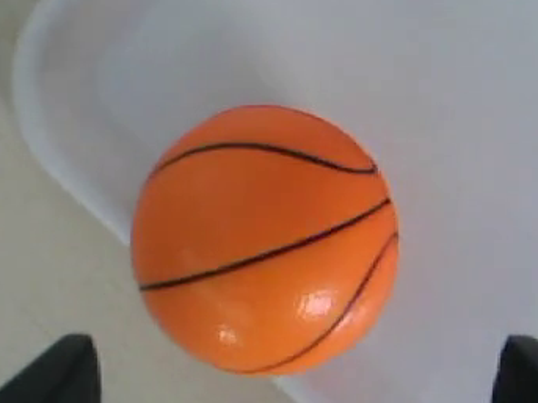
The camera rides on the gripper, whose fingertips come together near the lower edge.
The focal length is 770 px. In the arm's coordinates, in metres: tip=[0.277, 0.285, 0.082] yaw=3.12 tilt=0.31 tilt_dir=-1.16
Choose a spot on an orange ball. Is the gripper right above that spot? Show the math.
Orange ball: at (265, 225)
Going straight down, the gripper lands at: (317, 342)
Offset right in the image ≈ -0.009 m
Offset up in the image ≈ 0.023 m
Image right, in the arm's axes = (cos(yaw), sin(yaw)) = (cos(3.12), sin(3.12)) = (-1.000, 0.022)
Image up, in the arm's axes = (-sin(yaw), cos(yaw)) = (-0.022, -1.000)
Move = offset right × image right + offset up × image up = -0.009 × (-1.000, 0.022) + 0.023 × (-0.022, -1.000) = (0.008, -0.023) m
Target = tip + move = (0.277, 0.285) + (0.008, -0.023) = (0.285, 0.262) m
Length of the move = √(0.008² + (-0.023)²) = 0.024 m
Lined up (within 0.02 m)? 0.024 ≥ 0.02, so no
